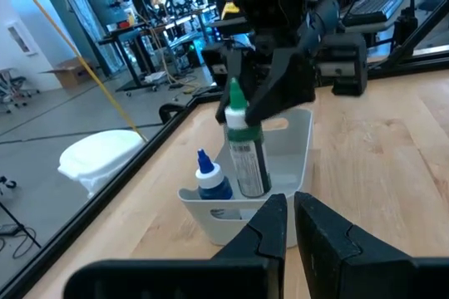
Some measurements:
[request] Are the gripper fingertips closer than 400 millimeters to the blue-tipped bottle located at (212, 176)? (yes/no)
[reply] Yes
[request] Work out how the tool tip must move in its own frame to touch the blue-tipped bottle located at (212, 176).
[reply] 62 millimeters left, 63 millimeters down, 157 millimeters forward
